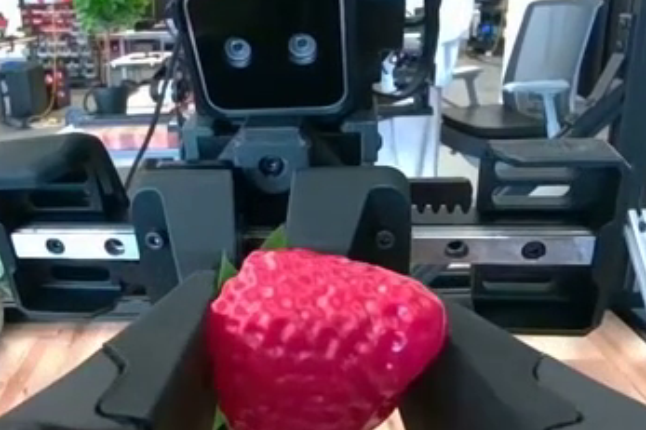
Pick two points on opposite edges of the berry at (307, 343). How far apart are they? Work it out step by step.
Physical size ≈ 3.4 cm
Edges: (218, 404), (408, 276)
Size in the image = √((408 - 218)² + (404 - 276)²) = 229 px
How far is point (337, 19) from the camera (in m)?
0.158
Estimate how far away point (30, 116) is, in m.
5.568
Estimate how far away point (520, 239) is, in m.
0.163
